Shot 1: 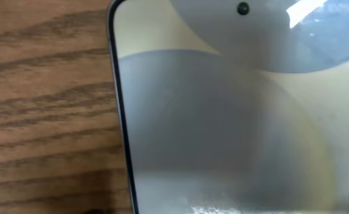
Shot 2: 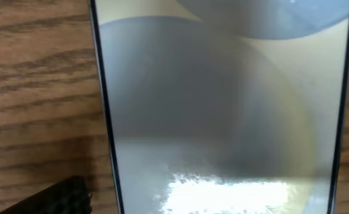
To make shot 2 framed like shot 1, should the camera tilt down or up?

up

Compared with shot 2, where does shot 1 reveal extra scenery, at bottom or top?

top

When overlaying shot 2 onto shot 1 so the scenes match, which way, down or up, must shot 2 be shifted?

down

